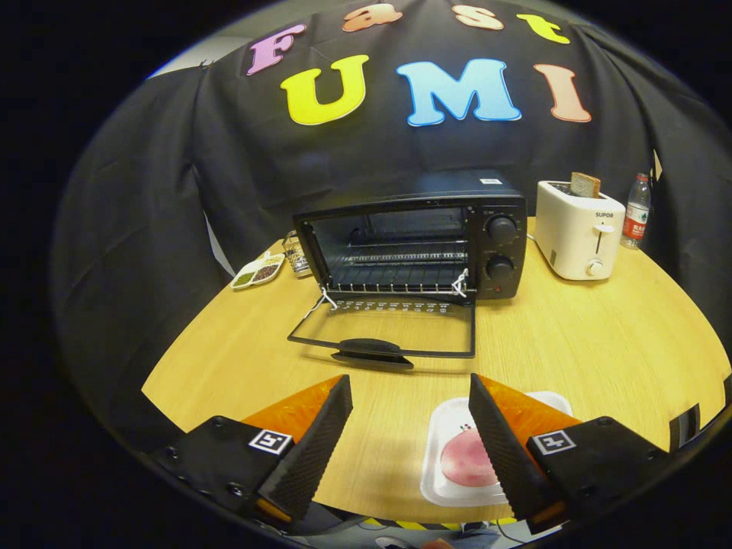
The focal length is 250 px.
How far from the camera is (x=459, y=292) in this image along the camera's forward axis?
0.339 metres

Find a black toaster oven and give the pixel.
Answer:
(418, 236)

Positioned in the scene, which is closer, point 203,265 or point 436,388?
point 436,388

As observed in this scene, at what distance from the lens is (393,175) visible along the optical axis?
0.715 metres

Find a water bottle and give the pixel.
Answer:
(637,211)

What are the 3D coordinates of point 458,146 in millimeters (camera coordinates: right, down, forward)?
(249, -438, 610)

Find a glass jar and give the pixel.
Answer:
(296, 255)

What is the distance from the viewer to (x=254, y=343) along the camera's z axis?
0.425 metres

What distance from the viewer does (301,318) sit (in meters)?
0.451

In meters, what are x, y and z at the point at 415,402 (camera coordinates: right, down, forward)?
(0.050, 0.169, 0.247)

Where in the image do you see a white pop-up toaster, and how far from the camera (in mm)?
(579, 229), 274 mm

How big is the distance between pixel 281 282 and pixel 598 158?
3.467ft

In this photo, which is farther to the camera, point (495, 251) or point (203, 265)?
point (203, 265)

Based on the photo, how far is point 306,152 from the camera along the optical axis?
0.729 m

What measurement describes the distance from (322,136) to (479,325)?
76.8 centimetres

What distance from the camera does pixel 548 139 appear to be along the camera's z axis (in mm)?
498

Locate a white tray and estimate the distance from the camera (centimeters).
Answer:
[434,444], 18.1 centimeters

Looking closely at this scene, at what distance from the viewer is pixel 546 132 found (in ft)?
1.597

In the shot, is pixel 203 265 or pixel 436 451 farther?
pixel 203 265

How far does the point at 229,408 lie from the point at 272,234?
0.776 metres

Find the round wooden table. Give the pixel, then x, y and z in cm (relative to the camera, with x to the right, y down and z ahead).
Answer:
[593,335], at (30.6, 9.7, 22.6)

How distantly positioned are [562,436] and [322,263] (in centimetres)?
40.1

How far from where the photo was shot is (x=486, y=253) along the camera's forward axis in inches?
12.23
